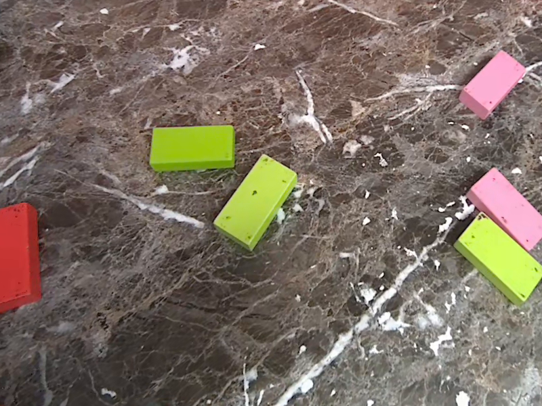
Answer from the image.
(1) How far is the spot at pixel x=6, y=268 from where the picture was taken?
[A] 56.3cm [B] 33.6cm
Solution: [B] 33.6cm
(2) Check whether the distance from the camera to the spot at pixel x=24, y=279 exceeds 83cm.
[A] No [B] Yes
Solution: [A] No
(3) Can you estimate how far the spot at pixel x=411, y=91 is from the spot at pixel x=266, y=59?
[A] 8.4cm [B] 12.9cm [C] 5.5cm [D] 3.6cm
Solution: [B] 12.9cm
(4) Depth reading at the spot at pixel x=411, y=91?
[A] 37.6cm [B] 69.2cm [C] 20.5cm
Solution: [A] 37.6cm
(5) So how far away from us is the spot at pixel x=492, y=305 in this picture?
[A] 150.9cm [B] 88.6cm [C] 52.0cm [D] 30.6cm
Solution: [D] 30.6cm
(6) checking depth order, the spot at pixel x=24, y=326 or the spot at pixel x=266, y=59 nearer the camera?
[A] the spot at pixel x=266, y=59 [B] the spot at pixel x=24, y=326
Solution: [B] the spot at pixel x=24, y=326
